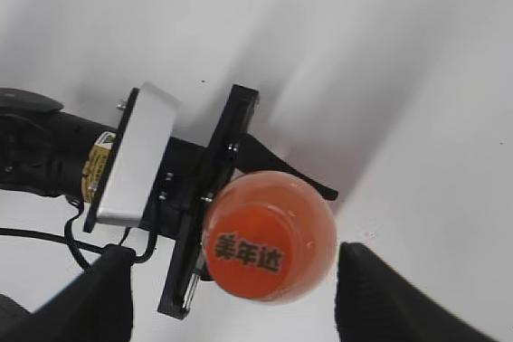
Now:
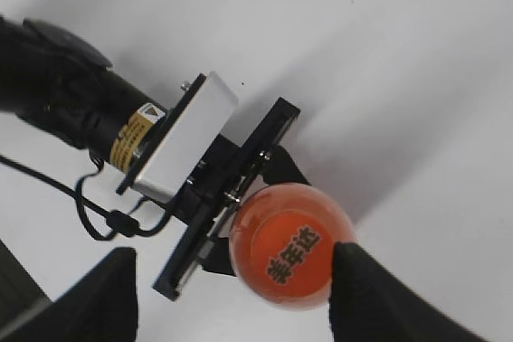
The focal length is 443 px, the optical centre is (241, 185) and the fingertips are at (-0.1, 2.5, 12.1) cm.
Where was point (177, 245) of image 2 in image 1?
[171, 262]
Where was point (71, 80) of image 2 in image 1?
[24, 134]
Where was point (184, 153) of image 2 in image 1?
[139, 172]
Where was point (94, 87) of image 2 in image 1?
[43, 134]
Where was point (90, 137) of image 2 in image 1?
[59, 183]
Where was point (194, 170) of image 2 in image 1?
[162, 185]
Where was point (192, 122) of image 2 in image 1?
[137, 140]
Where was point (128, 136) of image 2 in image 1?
[92, 170]
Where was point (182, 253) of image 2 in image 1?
[178, 269]
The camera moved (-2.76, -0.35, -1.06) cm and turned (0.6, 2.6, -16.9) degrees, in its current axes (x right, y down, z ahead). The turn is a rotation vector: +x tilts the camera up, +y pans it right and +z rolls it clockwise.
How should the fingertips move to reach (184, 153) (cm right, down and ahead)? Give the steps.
Match in image 1: (139, 172)
Lens distortion: small
Corrected for the turn = (139, 172) rotated by (-0.6, -2.6, 16.9) degrees = (126, 144)
Shift in x = 126 - 184 = -58 px
Pixels from centre = 126 - 241 = -115 px
Depth = (focal length * move right - pixels from centre * move ahead) / shift = (443 * (-2.76) - (-115) * (-1.06)) / (-58) = (-1222.68 - 121.9) / (-58) = -1344.58 / (-58) = 23.2 cm
Right of the camera = (x - centre x) * depth / focal length = (184 - 241) * 23.2 / 443 = -3.0 cm
Down from the camera = (y - centre y) * depth / focal length = (153 - 185) * 23.2 / 443 = -1.7 cm
Offset = (right, down, depth) - fingertips = (-3.0, -1.7, 23.2) - (-0.1, 2.5, 12.1) = (-2.9, -4.2, 11.1) cm
Would closing now pinch that exact spot? no
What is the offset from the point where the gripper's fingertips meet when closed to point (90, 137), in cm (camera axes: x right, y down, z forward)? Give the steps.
Match in image 1: (59, 183)
Lens distortion: small
Corrected for the turn = (59, 183) rotated by (-0.6, -2.6, 16.9) degrees = (43, 131)
Shift in x = 43 - 90 = -47 px
Pixels from centre = 43 - 241 = -198 px
Depth = (focal length * move right - pixels from centre * move ahead) / shift = (443 * (-2.76) - (-198) * (-1.06)) / (-47) = (-1222.68 - 209.88) / (-47) = -1432.56 / (-47) = 30.5 cm
Right of the camera = (x - centre x) * depth / focal length = (90 - 241) * 30.5 / 443 = -10.4 cm
Down from the camera = (y - centre y) * depth / focal length = (137 - 185) * 30.5 / 443 = -3.3 cm
Offset = (right, down, depth) - fingertips = (-10.4, -3.3, 30.5) - (-0.1, 2.5, 12.1) = (-10.3, -5.8, 18.4) cm
Would closing now pinch that exact spot? no
